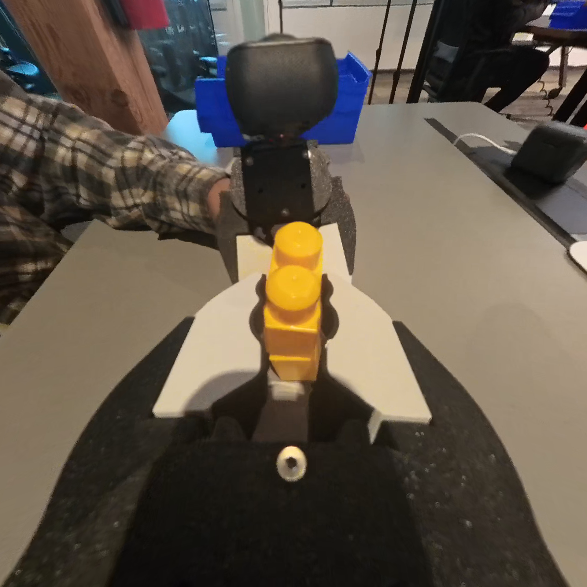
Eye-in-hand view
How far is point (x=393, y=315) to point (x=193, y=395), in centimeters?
roughly 20.2 cm

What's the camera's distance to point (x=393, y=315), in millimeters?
roughly 228 mm

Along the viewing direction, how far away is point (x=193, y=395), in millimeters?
roughly 66 mm

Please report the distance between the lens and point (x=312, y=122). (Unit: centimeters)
roughly 10.6 cm

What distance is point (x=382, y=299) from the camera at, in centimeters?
roughly 24.1 cm

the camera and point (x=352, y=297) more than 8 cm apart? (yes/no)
yes

